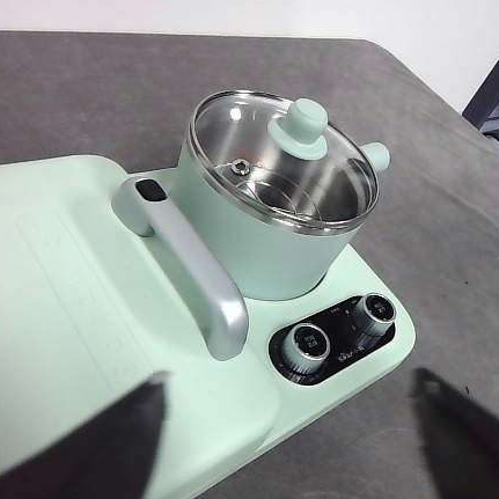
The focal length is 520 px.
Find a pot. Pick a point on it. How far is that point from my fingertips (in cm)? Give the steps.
Where the fingertips would meet: at (295, 387), depth ≈ 12.3 cm
Pot: at (276, 188), depth ≈ 40.3 cm
Ahead = object depth - fingertip depth = 40.3 - 12.3 = 28.0 cm
Right of the fingertips ≈ -1.3 cm
Down from the fingertips ≈ -8.6 cm
Total distance = √(ahead² + right² + down²) = √(28.0² + (-1.3)² + (-8.6)²) = 29.3 cm
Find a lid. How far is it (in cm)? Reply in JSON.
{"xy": [271, 151], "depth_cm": 39.5}
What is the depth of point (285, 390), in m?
0.373
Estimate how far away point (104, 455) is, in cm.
9.0
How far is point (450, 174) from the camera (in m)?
0.821
